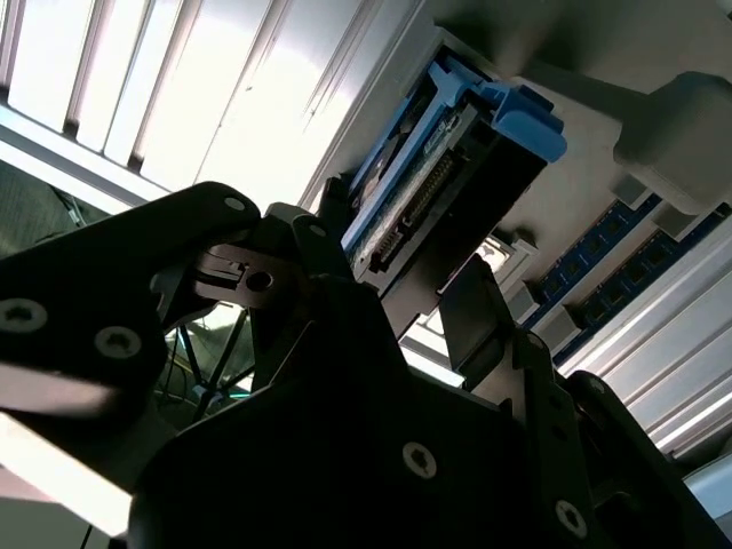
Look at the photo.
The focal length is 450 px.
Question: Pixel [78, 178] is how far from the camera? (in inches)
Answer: Approximately 11.0 inches.

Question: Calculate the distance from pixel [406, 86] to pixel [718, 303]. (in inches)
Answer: Approximately 10.3 inches.

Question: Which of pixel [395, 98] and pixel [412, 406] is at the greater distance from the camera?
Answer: Pixel [395, 98].

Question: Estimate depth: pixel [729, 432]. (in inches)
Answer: Approximately 14.5 inches.

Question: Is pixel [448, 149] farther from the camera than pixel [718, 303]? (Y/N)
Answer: N.

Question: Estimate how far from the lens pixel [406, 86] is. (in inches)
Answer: Approximately 9.4 inches.

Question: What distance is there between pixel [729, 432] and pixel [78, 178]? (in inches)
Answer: Approximately 20.6 inches.

